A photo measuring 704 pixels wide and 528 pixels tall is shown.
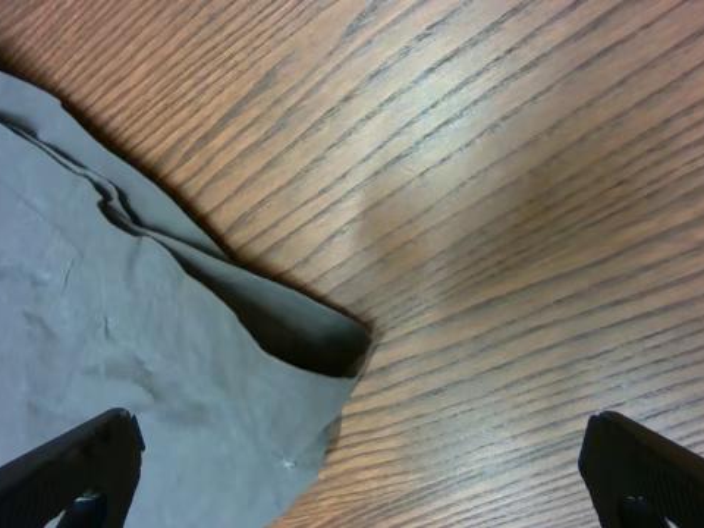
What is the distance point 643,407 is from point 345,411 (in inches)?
4.88

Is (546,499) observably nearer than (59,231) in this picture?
Yes

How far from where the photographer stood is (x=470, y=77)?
17.0cm

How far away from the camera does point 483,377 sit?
19.9 centimetres

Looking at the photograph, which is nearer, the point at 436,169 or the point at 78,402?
the point at 436,169

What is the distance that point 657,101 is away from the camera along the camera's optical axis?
0.514ft

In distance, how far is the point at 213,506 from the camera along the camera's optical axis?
0.25m

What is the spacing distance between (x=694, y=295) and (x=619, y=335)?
29 millimetres

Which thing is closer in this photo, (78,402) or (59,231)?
(59,231)

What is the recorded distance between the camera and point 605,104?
0.529 ft

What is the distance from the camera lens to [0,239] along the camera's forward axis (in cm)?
24.4

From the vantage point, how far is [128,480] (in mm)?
93

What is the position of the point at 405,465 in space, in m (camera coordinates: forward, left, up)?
(0.220, -0.025, -0.093)

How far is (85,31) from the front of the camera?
20.7 cm

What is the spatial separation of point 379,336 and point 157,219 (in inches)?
4.53

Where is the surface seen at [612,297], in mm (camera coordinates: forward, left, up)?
(176, -98, -12)

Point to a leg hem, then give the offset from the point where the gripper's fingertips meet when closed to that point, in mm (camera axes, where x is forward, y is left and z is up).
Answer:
(294, 330), offset (119, 27, 5)

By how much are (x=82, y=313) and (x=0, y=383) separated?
8.6 centimetres
